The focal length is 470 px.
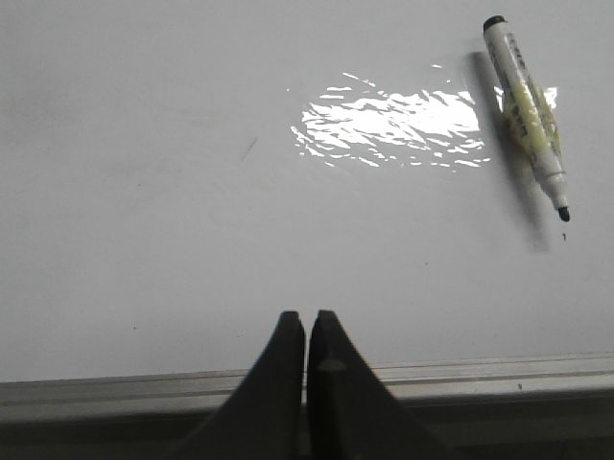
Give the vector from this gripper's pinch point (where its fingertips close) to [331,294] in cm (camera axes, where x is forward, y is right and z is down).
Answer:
(14.3, 1.3, 1.3)

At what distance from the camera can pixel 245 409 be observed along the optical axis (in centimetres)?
7.2

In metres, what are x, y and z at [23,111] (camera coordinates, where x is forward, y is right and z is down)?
(0.288, -0.171, -0.060)

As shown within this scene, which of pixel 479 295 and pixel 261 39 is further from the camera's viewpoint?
pixel 261 39

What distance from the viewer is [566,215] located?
255 millimetres

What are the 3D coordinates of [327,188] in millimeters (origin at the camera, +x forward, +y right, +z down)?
(279, 12, -13)

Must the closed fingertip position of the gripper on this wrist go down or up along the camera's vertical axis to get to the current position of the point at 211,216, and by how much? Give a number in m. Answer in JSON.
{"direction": "up", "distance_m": 0.030}

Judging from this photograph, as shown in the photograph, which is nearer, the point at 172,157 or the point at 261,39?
the point at 172,157

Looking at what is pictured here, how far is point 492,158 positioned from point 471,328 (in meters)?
0.103

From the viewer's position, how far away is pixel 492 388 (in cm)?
24.5

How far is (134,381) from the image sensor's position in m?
0.239

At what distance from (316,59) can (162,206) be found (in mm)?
134

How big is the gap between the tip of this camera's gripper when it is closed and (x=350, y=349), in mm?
26

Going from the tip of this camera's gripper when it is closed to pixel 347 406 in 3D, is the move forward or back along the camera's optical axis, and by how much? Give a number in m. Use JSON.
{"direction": "back", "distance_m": 0.042}

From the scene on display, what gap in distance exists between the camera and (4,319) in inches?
9.86

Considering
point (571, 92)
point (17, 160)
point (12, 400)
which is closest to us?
point (12, 400)

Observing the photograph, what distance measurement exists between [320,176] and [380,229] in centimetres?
4.7

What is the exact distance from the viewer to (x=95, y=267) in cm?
25.9

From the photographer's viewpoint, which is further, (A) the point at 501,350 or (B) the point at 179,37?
(B) the point at 179,37

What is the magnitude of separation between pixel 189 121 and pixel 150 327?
123 millimetres

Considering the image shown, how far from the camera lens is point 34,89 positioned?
0.293 meters

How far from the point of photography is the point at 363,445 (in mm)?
64

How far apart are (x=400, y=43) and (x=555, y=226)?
0.149 m

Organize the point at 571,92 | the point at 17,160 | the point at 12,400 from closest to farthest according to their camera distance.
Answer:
the point at 12,400, the point at 17,160, the point at 571,92

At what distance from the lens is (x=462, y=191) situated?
0.280 metres

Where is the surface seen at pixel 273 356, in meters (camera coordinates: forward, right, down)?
(0.088, -0.006, 0.027)

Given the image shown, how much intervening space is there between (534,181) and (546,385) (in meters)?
0.114
